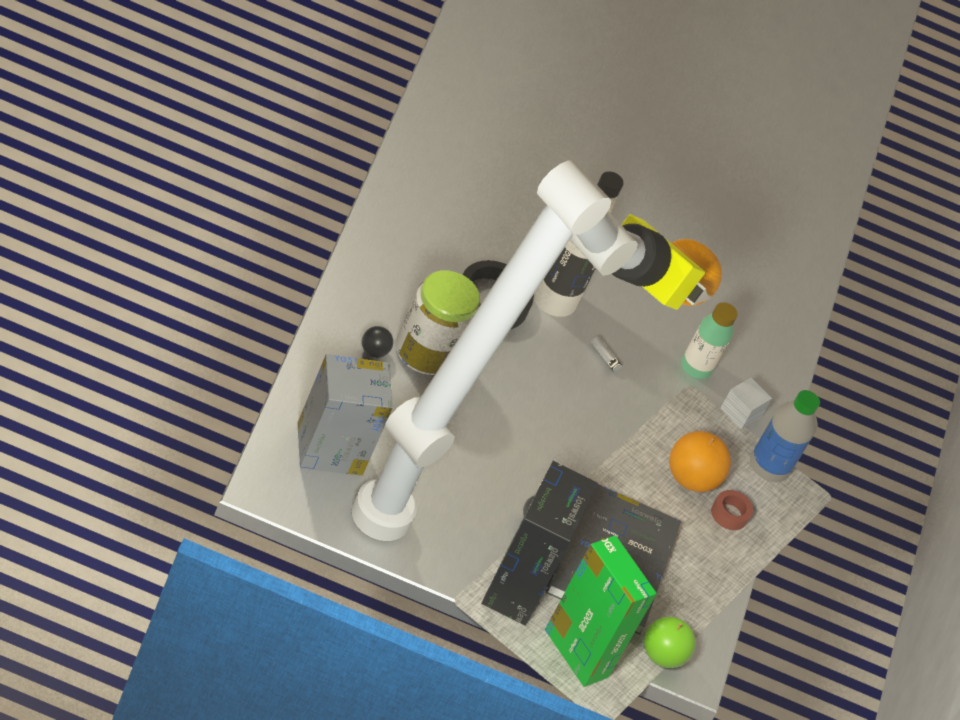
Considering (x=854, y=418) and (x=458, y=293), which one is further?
(x=854, y=418)

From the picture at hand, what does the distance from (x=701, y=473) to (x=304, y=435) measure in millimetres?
501

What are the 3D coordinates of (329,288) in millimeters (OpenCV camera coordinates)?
(-190, -90, 4244)

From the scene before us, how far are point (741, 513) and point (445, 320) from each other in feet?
1.472

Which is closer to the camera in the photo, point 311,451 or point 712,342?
point 311,451

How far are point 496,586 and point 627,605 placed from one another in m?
0.192

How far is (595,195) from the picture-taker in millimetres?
3664

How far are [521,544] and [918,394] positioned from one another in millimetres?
1586

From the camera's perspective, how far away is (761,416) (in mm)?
4322

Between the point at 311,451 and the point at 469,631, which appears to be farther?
the point at 469,631

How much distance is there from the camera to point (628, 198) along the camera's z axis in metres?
4.511

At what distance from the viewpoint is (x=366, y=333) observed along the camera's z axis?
13.690 feet

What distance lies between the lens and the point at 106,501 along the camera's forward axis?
4.719 m

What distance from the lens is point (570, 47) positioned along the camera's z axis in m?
4.668

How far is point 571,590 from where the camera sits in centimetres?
392.7

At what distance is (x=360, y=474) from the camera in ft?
13.324

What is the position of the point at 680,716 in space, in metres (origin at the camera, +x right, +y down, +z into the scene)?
(0.285, 0.507, 4.781)
